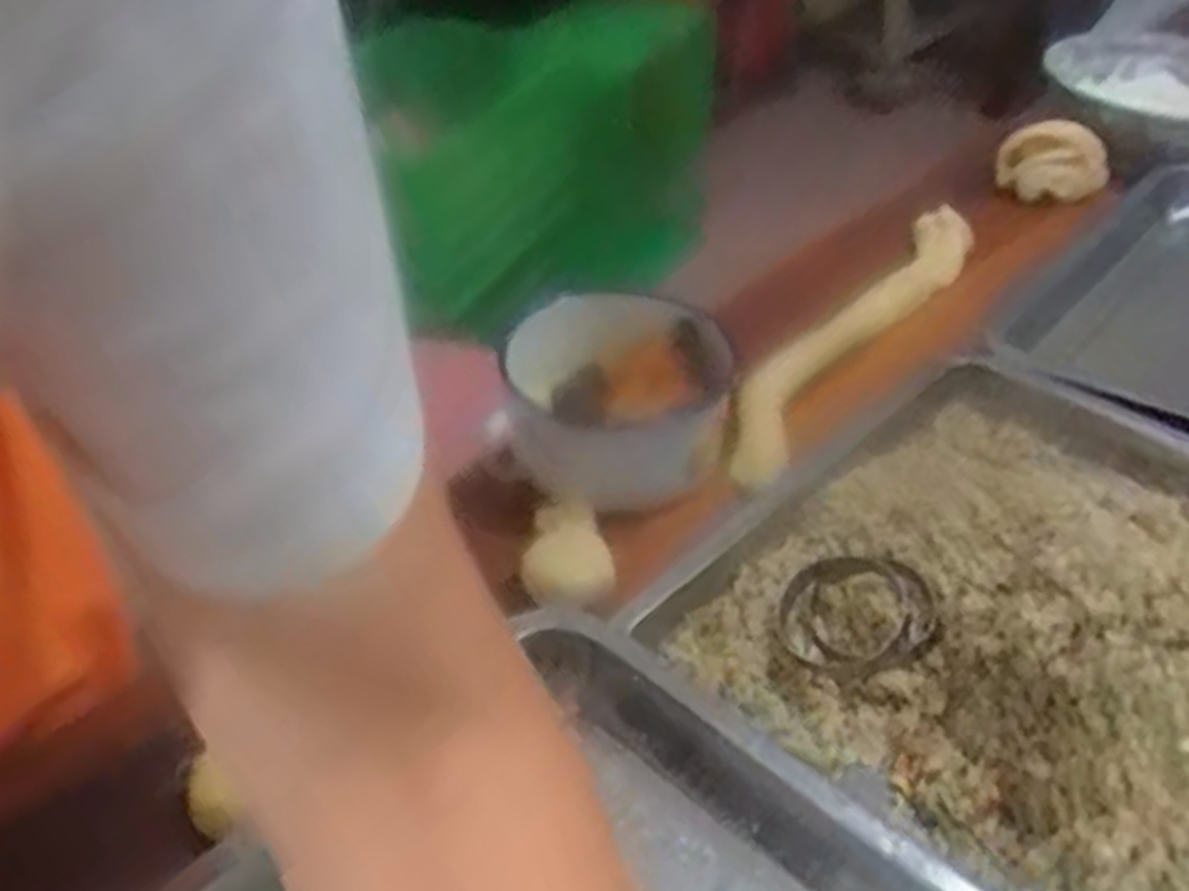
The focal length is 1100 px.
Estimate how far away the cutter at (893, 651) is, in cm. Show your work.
Edges: (775, 624), (940, 624)
Actual span across the line of sight: about 8.9 cm
Span in pixels = 940 - 775 = 165 px
Depth = focal length * actual span / span in pixels = 1100 * 8.9 / 165 = 59.3 cm
